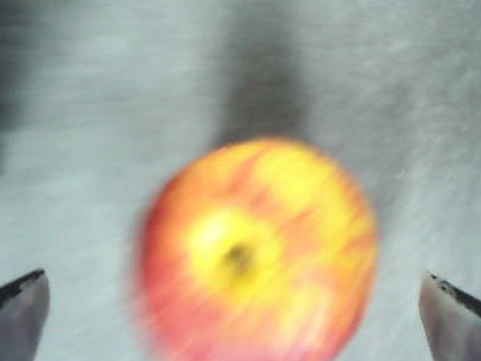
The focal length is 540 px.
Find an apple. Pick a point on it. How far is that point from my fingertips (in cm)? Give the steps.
Where the fingertips would meet: pixel (250, 310), depth ≈ 12.3 cm
Apple: pixel (259, 249), depth ≈ 14.4 cm
Ahead = object depth - fingertip depth = 14.4 - 12.3 = 2.1 cm
Right of the fingertips ≈ 0.2 cm
Down from the fingertips ≈ -1.1 cm
Distance = √(ahead² + right² + down²) = √(2.1² + 0.2² + (-1.1)²) = 2.4 cm
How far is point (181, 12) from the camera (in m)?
0.21
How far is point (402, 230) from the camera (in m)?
0.20
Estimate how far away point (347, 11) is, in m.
0.20
